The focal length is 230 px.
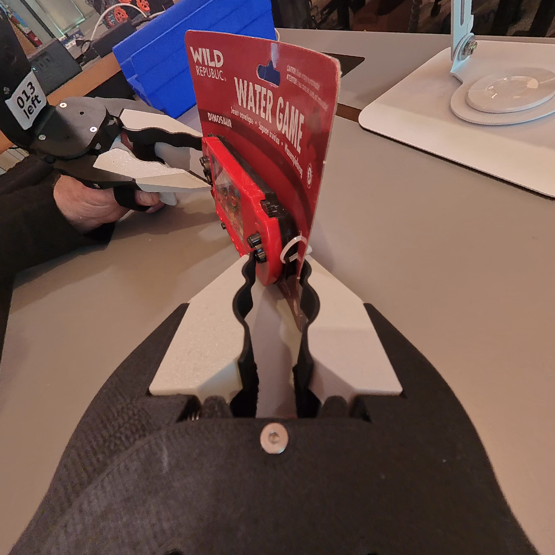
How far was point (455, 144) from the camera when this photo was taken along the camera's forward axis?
0.677ft

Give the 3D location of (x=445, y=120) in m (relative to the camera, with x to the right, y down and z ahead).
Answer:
(0.162, -0.151, 0.224)

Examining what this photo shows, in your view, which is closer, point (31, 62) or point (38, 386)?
point (38, 386)

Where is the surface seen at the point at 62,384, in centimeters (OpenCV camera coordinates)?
(-21.0, 10.4, 22.7)

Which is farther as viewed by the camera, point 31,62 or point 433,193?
point 31,62

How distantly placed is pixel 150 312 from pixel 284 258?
17.7cm

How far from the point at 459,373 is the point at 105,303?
1.078 ft

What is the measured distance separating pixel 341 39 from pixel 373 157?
12.71 inches

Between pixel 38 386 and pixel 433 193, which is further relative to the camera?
pixel 38 386

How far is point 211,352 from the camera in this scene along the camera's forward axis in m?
0.07

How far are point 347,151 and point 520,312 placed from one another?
209mm

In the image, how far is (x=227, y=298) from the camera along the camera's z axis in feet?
0.31

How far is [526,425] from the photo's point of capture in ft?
0.38

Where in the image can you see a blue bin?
(180, 60)

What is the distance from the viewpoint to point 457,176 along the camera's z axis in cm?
19.5

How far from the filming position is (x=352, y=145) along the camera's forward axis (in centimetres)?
25.7

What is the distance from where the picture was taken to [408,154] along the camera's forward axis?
22.4 centimetres

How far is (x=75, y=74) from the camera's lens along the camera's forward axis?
552 mm
